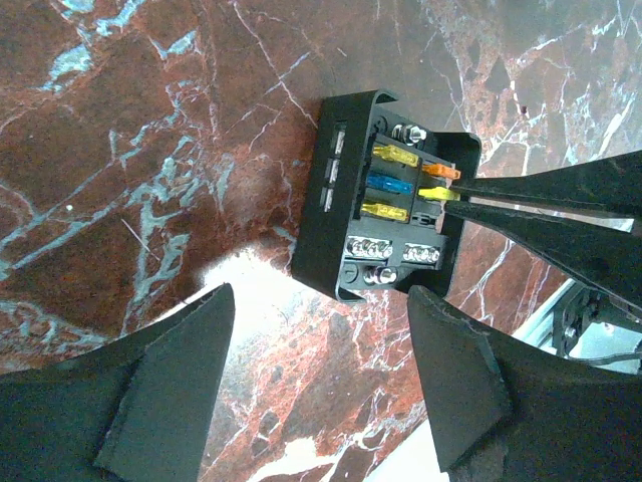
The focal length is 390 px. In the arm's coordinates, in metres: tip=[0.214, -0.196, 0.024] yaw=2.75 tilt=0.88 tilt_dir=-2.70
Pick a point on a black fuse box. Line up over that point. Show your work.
Black fuse box: pixel (371, 235)
Going straight down, the gripper lands at: (262, 268)
Gap right in the picture ≈ 0.040 m
Gap up in the picture ≈ 0.013 m
Picture right, in the arm's axes = (cos(yaw), sin(yaw)) = (cos(2.75), sin(2.75)) = (-0.924, 0.382)
Picture up, in the arm's axes = (-sin(yaw), cos(yaw)) = (-0.382, -0.924)
Move = gap right × picture right + gap up × picture up = 0.040 × (-0.924, 0.382) + 0.013 × (-0.382, -0.924) = (-0.042, 0.003) m
Goal = tip + move = (0.214, -0.196) + (-0.042, 0.003) = (0.172, -0.193) m
Length of the move = √((-0.042)² + 0.003²) = 0.042 m
Already lined up (within 0.02 m)? 0.042 ≥ 0.02, so no
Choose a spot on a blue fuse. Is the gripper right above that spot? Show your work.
Blue fuse: pixel (377, 181)
Going straight down, the gripper lands at: (262, 268)
Gap right in the picture ≈ 0.042 m
Gap up in the picture ≈ 0.037 m
Picture right, in the arm's axes = (cos(yaw), sin(yaw)) = (cos(2.75), sin(2.75)) = (-0.924, 0.382)
Picture up, in the arm's axes = (-sin(yaw), cos(yaw)) = (-0.382, -0.924)
Move = gap right × picture right + gap up × picture up = 0.042 × (-0.924, 0.382) + 0.037 × (-0.382, -0.924) = (-0.053, -0.018) m
Goal = tip + move = (0.214, -0.196) + (-0.053, -0.018) = (0.161, -0.214) m
Length of the move = √((-0.053)² + (-0.018)²) = 0.056 m
Lined up (within 0.02 m)? 0.056 ≥ 0.02, so no
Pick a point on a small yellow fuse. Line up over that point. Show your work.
Small yellow fuse: pixel (431, 193)
Going straight down, the gripper lands at: (262, 268)
Gap right in the picture ≈ 0.077 m
Gap up in the picture ≈ 0.029 m
Picture right, in the arm's axes = (cos(yaw), sin(yaw)) = (cos(2.75), sin(2.75)) = (-0.924, 0.382)
Picture up, in the arm's axes = (-sin(yaw), cos(yaw)) = (-0.382, -0.924)
Move = gap right × picture right + gap up × picture up = 0.077 × (-0.924, 0.382) + 0.029 × (-0.382, -0.924) = (-0.082, 0.003) m
Goal = tip + move = (0.214, -0.196) + (-0.082, 0.003) = (0.132, -0.193) m
Length of the move = √((-0.082)² + 0.003²) = 0.082 m
Already lined up (within 0.02 m)? 0.082 ≥ 0.02, so no
